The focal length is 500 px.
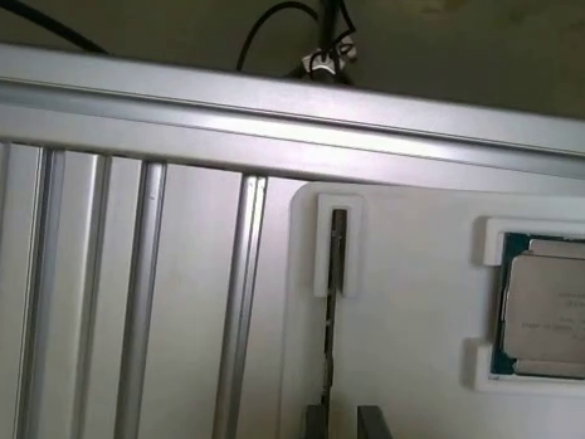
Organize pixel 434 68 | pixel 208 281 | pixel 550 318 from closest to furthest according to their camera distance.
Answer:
1. pixel 550 318
2. pixel 208 281
3. pixel 434 68

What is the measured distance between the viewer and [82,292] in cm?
19.4

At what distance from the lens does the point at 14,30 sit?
1.045 metres

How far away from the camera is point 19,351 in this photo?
195 mm

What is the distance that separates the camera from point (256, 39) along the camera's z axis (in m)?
1.040

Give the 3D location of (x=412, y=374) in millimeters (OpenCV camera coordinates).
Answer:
(46, 59, 185)

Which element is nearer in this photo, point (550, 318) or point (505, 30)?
point (550, 318)

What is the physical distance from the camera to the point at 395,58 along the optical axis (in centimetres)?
103.4

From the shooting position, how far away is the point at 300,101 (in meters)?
0.193

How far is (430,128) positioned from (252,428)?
0.451 ft

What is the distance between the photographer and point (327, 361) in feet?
0.584

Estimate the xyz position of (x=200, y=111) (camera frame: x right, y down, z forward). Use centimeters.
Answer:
(-3.6, -4.2, 19.6)

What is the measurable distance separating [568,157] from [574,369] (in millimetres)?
81

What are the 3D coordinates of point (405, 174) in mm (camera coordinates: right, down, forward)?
(44, -17, 191)

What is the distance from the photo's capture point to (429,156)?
19.4 centimetres

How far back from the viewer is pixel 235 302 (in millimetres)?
194

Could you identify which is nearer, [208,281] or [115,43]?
[208,281]

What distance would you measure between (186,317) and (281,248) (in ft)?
0.151

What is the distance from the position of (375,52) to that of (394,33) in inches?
2.24

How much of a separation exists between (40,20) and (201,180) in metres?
0.214

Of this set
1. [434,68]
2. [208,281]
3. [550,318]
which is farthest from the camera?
[434,68]

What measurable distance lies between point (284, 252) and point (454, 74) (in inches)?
37.79

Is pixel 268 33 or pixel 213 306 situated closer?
pixel 213 306
